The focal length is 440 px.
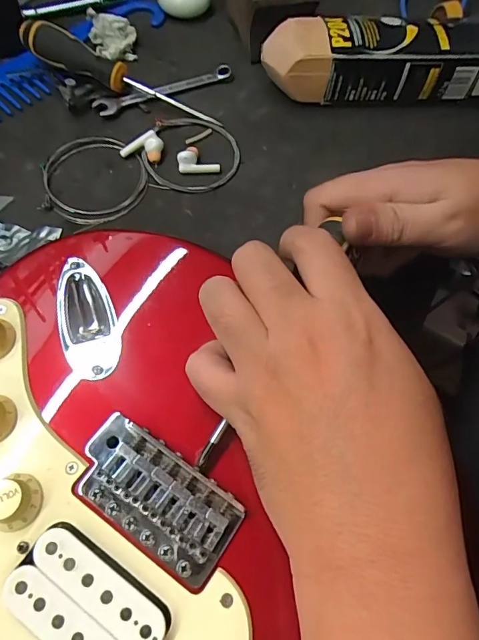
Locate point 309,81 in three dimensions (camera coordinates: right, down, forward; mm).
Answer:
(61, -209, 387)

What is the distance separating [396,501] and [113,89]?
40.1cm

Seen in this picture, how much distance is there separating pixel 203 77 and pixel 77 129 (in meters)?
0.132

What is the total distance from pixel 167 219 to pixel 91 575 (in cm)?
24.7

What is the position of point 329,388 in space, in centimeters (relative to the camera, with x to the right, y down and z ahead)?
(3.6, 2.7, 17.4)

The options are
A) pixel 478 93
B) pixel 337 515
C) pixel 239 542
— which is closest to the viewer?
pixel 337 515

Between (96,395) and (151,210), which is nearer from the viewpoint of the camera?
(96,395)

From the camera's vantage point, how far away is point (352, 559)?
0.520ft

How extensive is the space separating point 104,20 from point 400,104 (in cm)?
29.2

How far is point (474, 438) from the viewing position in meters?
0.276

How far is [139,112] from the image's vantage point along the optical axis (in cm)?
40.0

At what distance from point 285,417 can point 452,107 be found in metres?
0.388

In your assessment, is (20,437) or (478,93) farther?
(478,93)

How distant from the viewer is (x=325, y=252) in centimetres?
19.8

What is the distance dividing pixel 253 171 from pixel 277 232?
0.222 ft

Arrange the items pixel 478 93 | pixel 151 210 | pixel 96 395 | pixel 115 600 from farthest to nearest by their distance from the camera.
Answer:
pixel 478 93 → pixel 151 210 → pixel 96 395 → pixel 115 600

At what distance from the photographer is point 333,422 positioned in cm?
17.1

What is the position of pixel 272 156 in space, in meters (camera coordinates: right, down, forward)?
(0.029, -0.143, 0.386)

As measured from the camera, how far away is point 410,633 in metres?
0.145

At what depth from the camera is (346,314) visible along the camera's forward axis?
0.186 metres

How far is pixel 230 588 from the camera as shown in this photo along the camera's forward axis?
0.644 feet

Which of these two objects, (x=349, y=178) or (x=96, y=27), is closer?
(x=349, y=178)

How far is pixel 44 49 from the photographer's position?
0.391m
